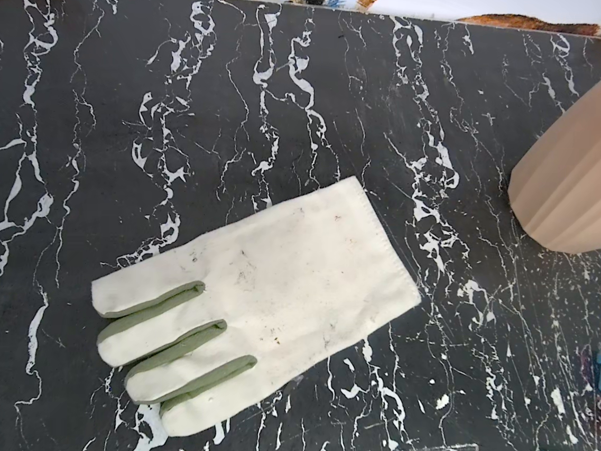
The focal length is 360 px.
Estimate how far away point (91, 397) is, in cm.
26.4
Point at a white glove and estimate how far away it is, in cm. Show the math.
Pixel: (278, 288)
Endpoints: (147, 356), (386, 236)
Size in pixels = sqrt((386 - 147)^2 + (356 - 236)^2) = 267 px
True size ≈ 22.7 cm
Distance from the camera = focal length * true size / size in pixels = 360 * 22.7 / 267 = 30.6 cm
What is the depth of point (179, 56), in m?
0.36
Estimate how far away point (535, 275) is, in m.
0.35
